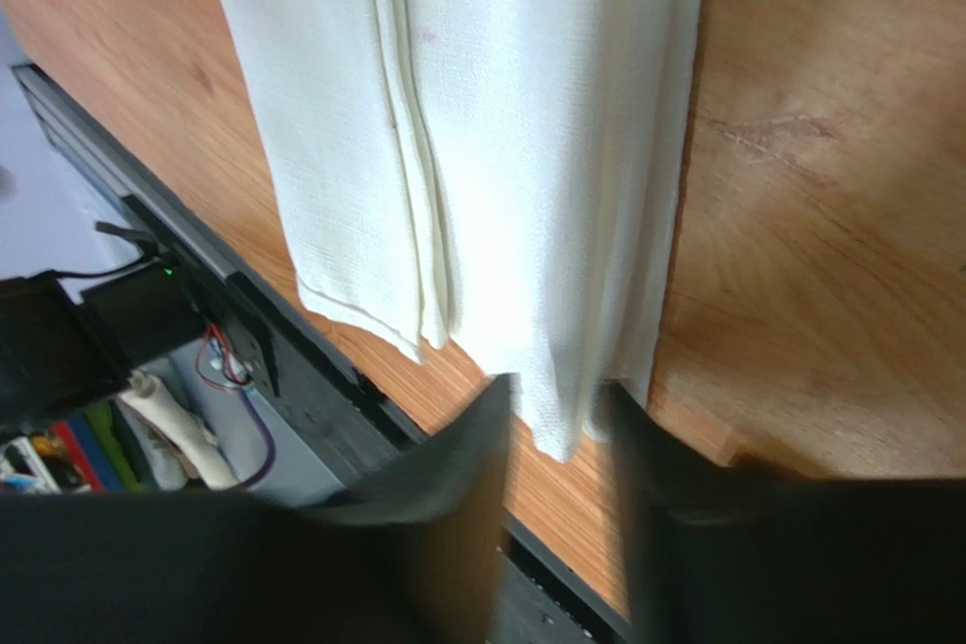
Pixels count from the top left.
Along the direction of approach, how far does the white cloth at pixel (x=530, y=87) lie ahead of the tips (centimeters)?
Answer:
3.3 cm
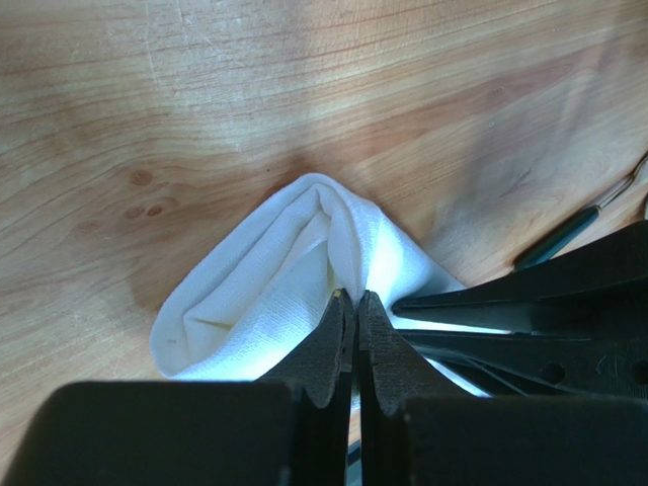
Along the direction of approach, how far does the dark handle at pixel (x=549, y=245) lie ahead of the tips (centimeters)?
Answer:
12.0 cm
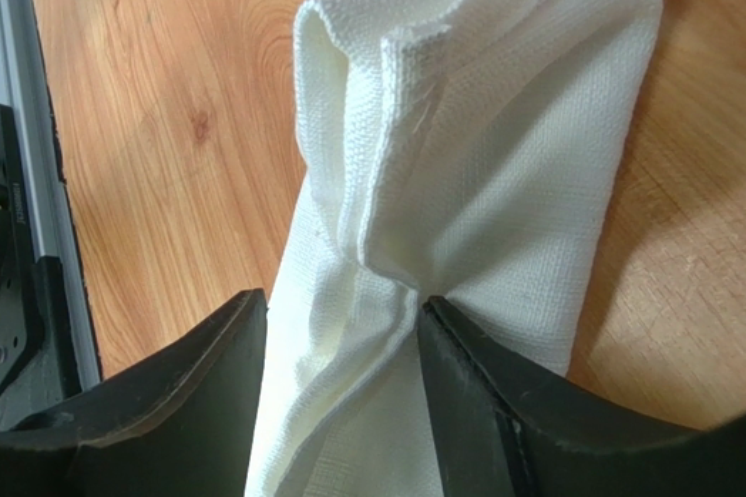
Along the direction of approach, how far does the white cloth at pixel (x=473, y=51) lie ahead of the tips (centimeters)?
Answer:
0.8 cm
